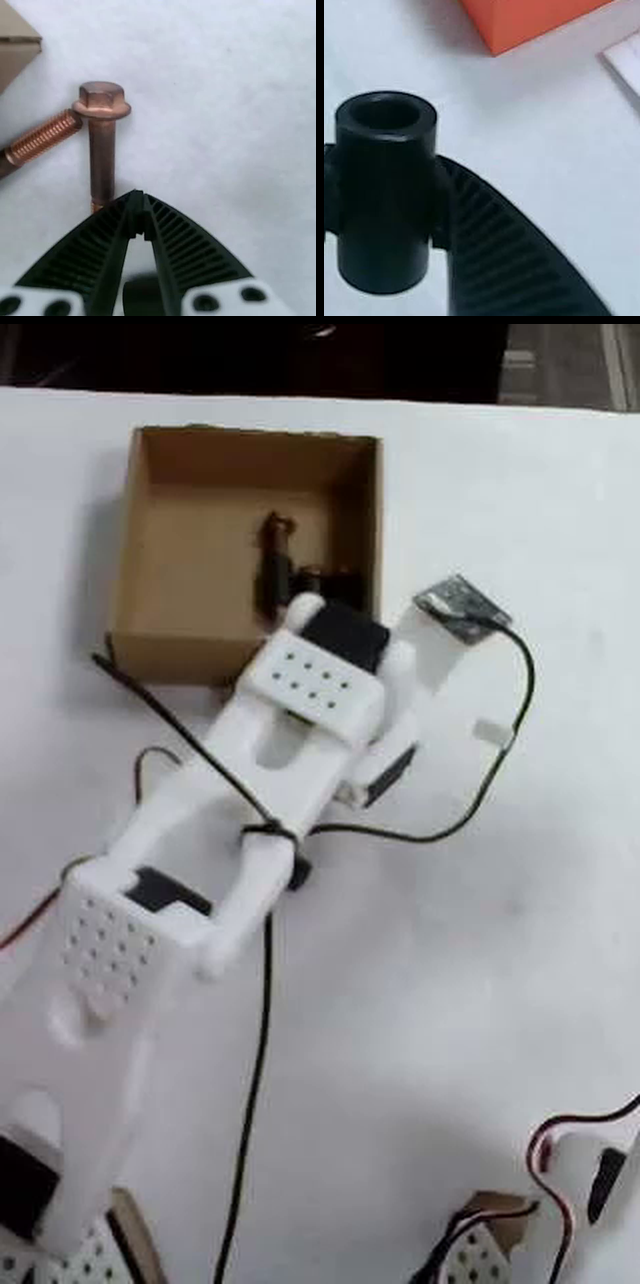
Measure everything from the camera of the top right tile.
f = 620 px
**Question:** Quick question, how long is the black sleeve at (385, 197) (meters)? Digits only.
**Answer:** 0.045

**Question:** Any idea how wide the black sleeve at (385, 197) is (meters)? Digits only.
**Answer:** 0.025

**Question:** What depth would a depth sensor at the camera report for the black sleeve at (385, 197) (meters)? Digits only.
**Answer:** 0.126

